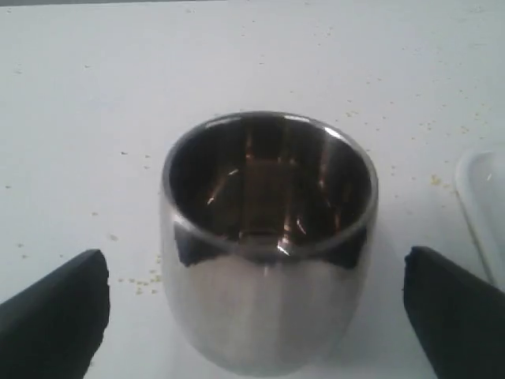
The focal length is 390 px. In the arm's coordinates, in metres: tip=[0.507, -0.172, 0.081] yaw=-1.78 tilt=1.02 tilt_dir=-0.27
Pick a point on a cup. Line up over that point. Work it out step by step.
Cup: at (269, 161)
Going straight down, the gripper lands at: (239, 333)
Error right in the image ≈ 0.009 m
Error up in the image ≈ 0.063 m
Image right, in the arm's axes = (cos(yaw), sin(yaw)) = (cos(-1.78), sin(-1.78)) = (-0.208, -0.978)
Image up, in the arm's axes = (-sin(yaw), cos(yaw)) = (0.978, -0.208)
Move = error right × image right + error up × image up = 0.009 × (-0.208, -0.978) + 0.063 × (0.978, -0.208) = (0.060, -0.022) m
Target = tip + move = (0.507, -0.172) + (0.060, -0.022) = (0.567, -0.194) m
Distance to move = √(0.060² + (-0.022)²) = 0.064 m
Lined up already (within 0.02 m)? 0.064 ≥ 0.02, so no
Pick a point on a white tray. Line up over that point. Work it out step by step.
White tray: at (481, 167)
Going straight down, the gripper lands at: (239, 333)
Error right in the image ≈ 0.138 m
Error up in the image ≈ 0.094 m
Image right, in the arm's axes = (cos(yaw), sin(yaw)) = (cos(-1.78), sin(-1.78)) = (-0.208, -0.978)
Image up, in the arm's axes = (-sin(yaw), cos(yaw)) = (0.978, -0.208)
Move = error right × image right + error up × image up = 0.138 × (-0.208, -0.978) + 0.094 × (0.978, -0.208) = (0.063, -0.155) m
Target = tip + move = (0.507, -0.172) + (0.063, -0.155) = (0.570, -0.327) m
Distance to move = √(0.063² + (-0.155)²) = 0.167 m
Lined up already (within 0.02 m)? 0.167 ≥ 0.02, so no
